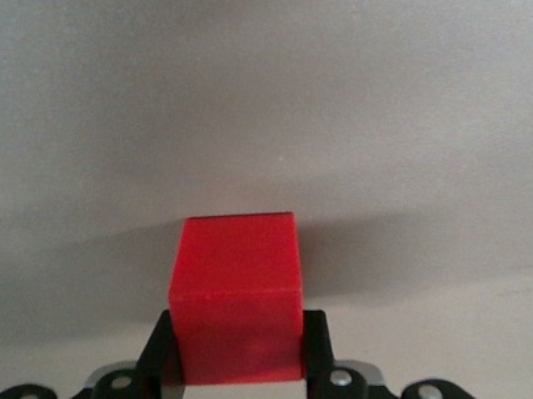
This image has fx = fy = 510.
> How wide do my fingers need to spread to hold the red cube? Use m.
around 0.033 m
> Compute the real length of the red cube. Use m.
around 0.047 m
